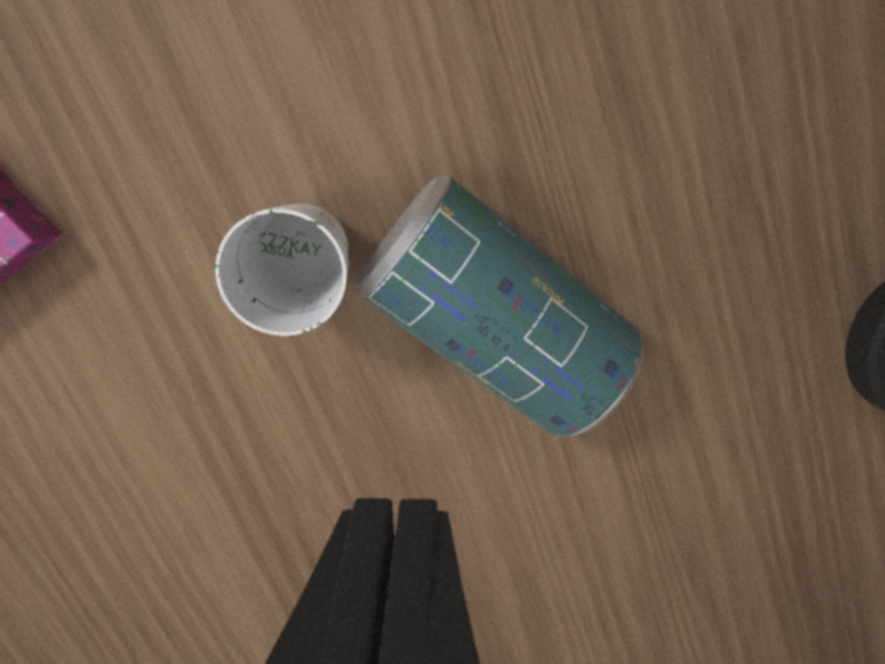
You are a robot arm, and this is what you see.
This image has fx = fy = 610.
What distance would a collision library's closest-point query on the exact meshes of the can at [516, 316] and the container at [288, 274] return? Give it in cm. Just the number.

0.6

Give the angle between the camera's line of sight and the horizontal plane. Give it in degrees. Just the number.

73

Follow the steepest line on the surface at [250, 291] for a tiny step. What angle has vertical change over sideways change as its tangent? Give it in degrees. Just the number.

87

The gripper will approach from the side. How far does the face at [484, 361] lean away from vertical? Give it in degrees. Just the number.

53

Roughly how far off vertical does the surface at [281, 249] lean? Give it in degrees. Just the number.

90

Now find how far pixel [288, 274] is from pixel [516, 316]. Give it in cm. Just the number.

11.9

